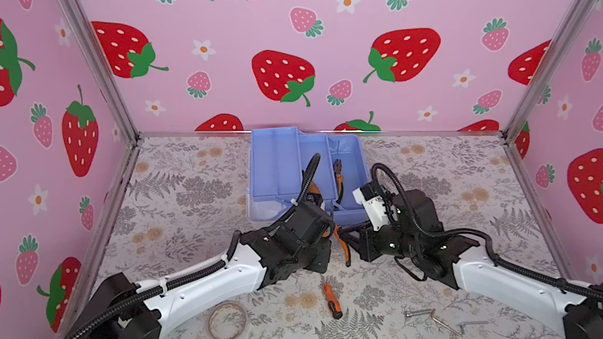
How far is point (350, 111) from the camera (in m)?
1.21
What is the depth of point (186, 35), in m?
1.03
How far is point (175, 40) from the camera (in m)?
1.03
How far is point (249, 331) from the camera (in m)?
0.86
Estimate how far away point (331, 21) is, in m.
1.00
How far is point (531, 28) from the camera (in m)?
1.01
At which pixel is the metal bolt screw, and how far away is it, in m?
(420, 312), 0.890 m
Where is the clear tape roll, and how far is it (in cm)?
(227, 321), 87.8 cm
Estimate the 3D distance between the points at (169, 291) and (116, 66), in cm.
82.5
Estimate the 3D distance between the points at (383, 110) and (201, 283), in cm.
86.4
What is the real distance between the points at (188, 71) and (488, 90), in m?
0.86
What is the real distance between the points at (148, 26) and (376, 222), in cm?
74.3
